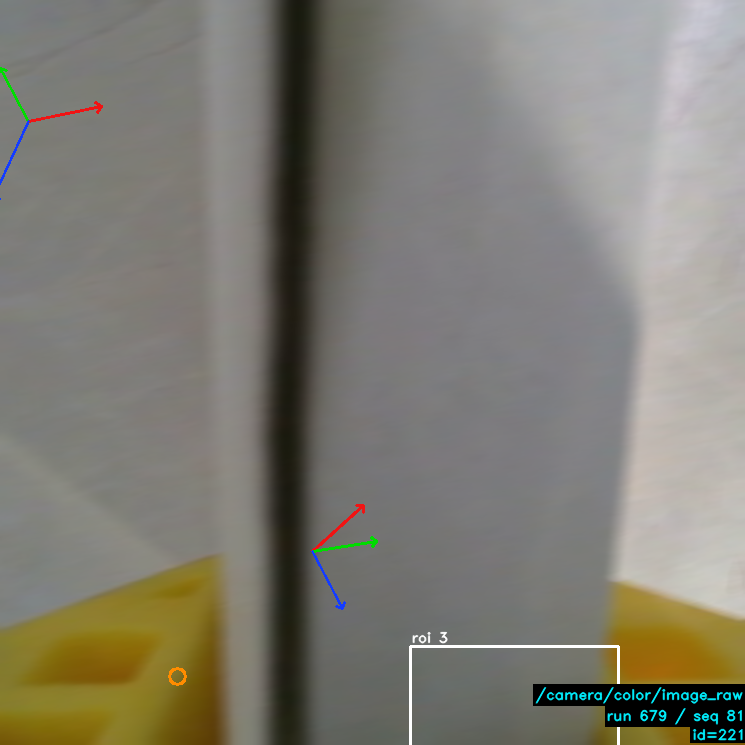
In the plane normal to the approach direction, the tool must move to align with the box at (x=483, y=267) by 0.7 cm to the right and 5.5 cm up.
